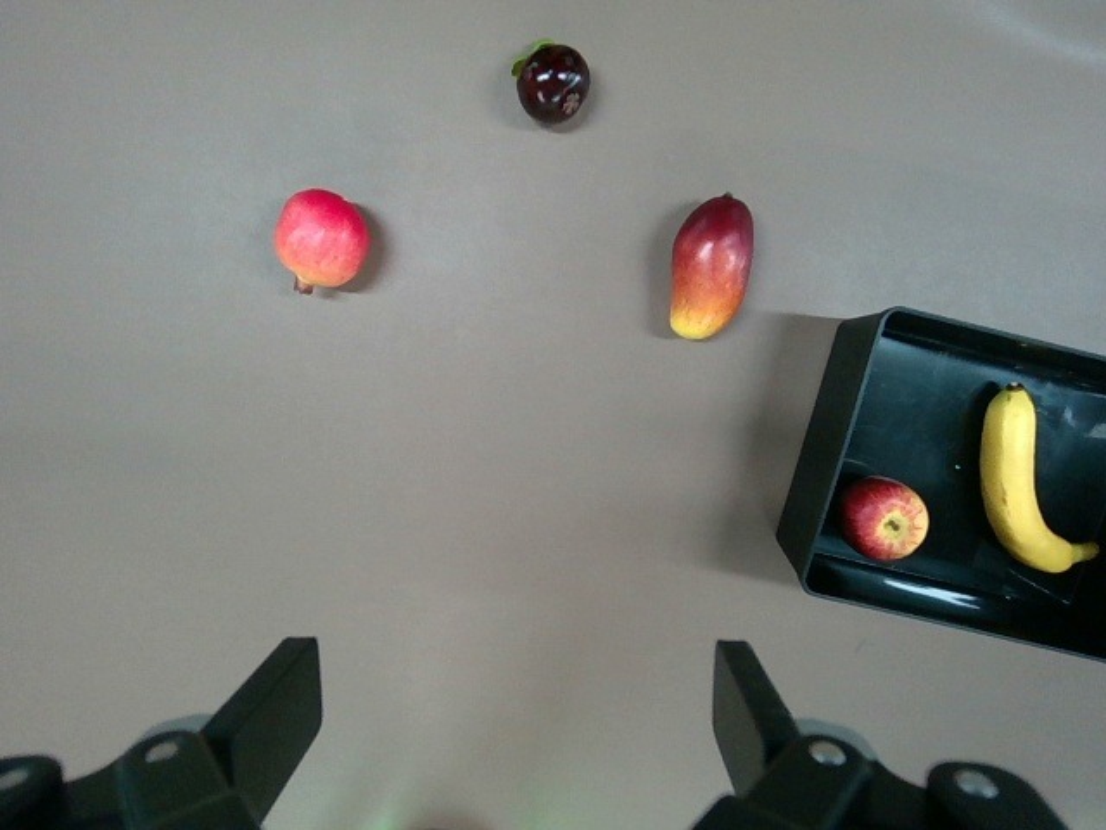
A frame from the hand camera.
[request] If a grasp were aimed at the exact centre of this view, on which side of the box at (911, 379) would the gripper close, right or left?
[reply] left
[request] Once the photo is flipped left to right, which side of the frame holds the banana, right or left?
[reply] left
